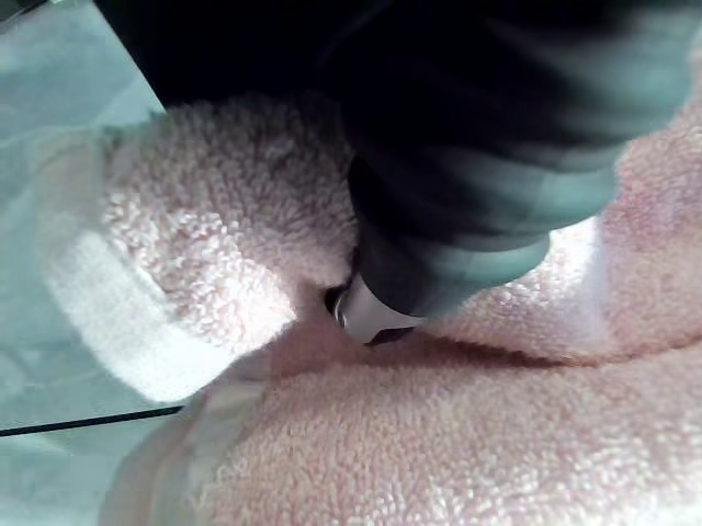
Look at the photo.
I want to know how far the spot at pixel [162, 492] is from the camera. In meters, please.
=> Roughly 0.132 m.
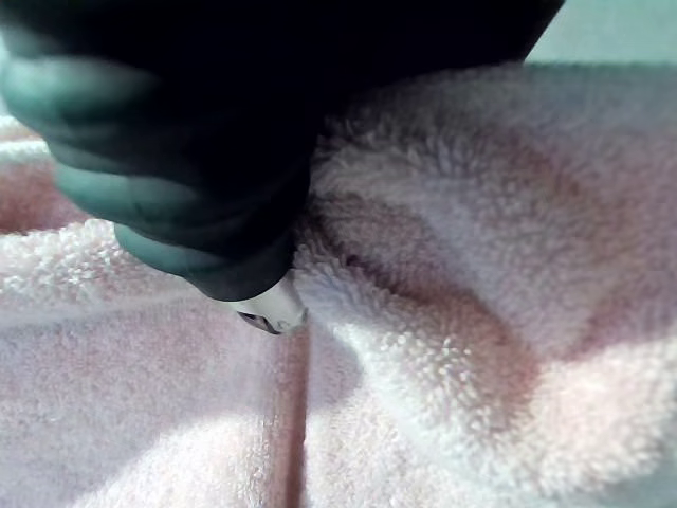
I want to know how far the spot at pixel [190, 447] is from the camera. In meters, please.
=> Roughly 0.105 m.
